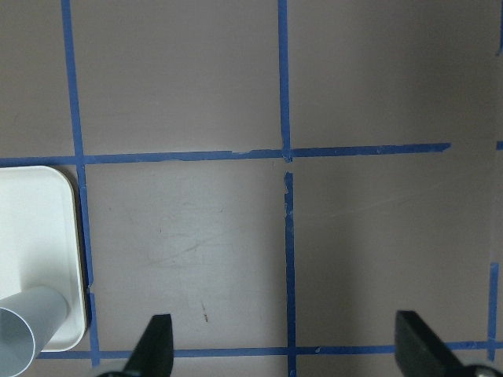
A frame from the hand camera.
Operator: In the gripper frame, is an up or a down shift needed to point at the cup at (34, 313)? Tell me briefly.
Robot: Move the gripper down.
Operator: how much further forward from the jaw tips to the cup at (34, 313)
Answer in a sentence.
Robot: Ignoring sideways offset, the cup at (34, 313) is ahead of the fingertips along the gripper's axis by 20 centimeters.
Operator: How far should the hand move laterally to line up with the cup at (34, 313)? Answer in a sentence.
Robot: Measured sideways from the fingers, the position of the cup at (34, 313) is 24 centimeters left.
